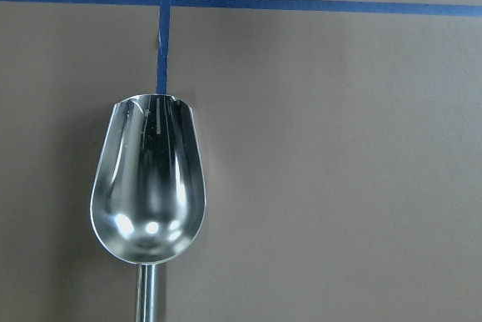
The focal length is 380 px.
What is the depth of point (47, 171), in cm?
37.0
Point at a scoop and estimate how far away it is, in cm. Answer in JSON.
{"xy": [147, 203], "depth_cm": 33.7}
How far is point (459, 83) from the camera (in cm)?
36.6
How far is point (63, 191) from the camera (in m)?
0.37
